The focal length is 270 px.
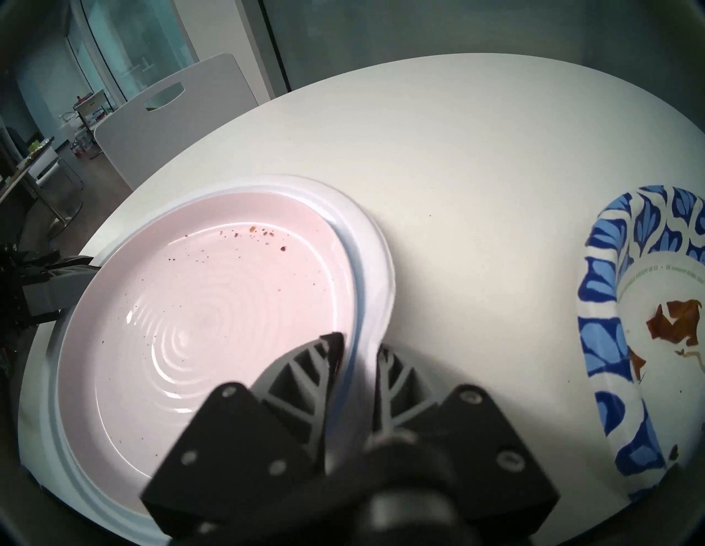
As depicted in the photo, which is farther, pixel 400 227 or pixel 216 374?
pixel 400 227

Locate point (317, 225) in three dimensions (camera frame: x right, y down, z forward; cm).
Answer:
(-1.8, -2.4, 15.6)

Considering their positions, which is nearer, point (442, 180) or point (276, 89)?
point (442, 180)

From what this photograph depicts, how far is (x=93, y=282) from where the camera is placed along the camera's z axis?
162 millimetres

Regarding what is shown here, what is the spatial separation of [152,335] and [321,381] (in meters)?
0.137

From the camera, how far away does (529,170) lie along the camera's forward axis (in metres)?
0.186

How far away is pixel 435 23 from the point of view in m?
0.500

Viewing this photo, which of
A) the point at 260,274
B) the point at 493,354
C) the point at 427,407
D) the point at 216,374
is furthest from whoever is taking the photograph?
the point at 260,274

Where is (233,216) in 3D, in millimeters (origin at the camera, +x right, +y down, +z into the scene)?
(-82, -35, 186)

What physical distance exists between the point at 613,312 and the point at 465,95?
29.9 centimetres

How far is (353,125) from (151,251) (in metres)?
0.229

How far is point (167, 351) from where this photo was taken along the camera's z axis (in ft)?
0.492

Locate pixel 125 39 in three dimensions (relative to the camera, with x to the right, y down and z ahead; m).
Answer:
(-2.146, -2.183, 1.833)

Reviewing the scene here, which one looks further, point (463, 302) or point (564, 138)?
point (564, 138)

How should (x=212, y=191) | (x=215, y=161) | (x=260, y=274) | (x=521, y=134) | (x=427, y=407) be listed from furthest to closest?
1. (x=215, y=161)
2. (x=521, y=134)
3. (x=212, y=191)
4. (x=260, y=274)
5. (x=427, y=407)

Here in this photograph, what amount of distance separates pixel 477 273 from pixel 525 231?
0.046 m

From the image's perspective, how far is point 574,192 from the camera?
0.164 m

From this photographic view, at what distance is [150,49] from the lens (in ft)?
5.657

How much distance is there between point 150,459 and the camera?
0.114 meters

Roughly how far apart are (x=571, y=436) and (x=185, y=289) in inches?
8.74

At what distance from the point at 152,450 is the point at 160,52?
2782 mm

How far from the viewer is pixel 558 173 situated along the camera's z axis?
0.178 metres

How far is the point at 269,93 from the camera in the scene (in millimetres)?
900
